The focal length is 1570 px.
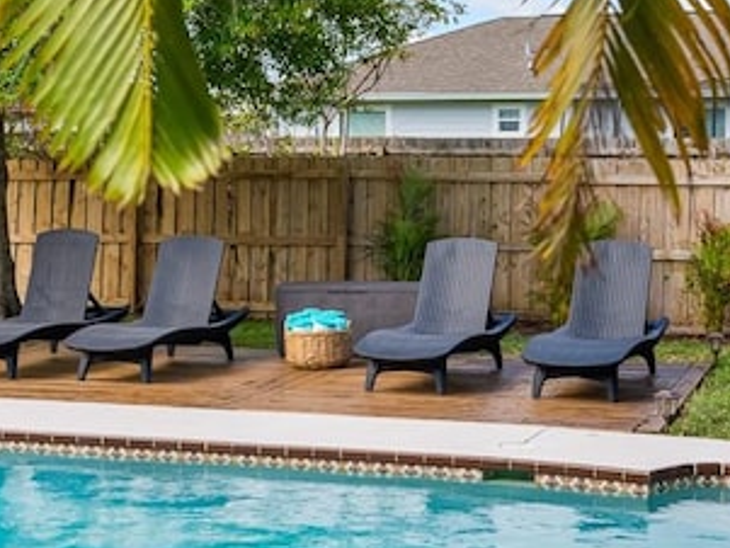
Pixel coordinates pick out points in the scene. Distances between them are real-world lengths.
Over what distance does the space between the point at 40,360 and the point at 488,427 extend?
5287mm

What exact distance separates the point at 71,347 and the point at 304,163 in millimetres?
5075

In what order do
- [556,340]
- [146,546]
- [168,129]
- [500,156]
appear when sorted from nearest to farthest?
1. [168,129]
2. [146,546]
3. [556,340]
4. [500,156]

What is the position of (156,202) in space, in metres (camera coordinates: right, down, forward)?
(-2.26, -0.78, 17.16)

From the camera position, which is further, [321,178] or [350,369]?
[321,178]

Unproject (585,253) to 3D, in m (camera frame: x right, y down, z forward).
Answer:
(0.39, -0.04, 2.76)

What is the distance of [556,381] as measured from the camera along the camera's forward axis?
11818 mm

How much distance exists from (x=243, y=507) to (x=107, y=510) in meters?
0.75

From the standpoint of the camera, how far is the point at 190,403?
1105 centimetres

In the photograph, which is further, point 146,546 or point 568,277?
point 146,546

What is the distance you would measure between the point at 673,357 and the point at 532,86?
12371mm

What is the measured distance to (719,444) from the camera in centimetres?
895

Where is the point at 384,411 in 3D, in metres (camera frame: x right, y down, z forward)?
(0.13, 0.92, 10.65)

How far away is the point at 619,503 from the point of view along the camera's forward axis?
8316mm

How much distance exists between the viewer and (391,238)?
51.9ft

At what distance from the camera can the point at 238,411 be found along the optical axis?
10523 mm

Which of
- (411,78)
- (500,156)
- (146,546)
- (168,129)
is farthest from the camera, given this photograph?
(411,78)

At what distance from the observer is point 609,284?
1161cm

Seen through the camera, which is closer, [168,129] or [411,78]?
[168,129]

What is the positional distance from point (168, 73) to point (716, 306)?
40.4 ft

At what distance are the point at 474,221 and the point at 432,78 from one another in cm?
1062

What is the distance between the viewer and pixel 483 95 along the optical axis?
25545mm

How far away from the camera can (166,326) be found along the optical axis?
12.6 meters
